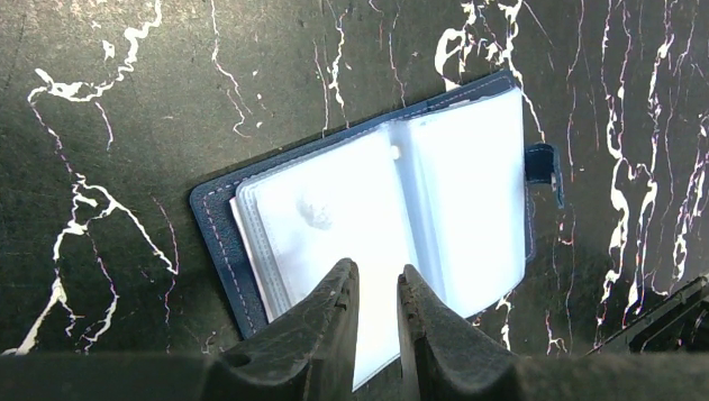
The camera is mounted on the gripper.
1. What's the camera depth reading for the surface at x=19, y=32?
12.9 centimetres or so.
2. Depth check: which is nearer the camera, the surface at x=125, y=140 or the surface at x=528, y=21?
That's the surface at x=125, y=140.
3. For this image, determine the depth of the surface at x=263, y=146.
The depth is 17.0 centimetres.
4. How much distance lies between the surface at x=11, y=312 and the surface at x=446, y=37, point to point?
18.1 centimetres or so.
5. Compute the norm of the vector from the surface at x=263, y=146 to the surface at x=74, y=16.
~6.4 centimetres
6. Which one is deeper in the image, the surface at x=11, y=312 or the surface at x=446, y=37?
the surface at x=446, y=37
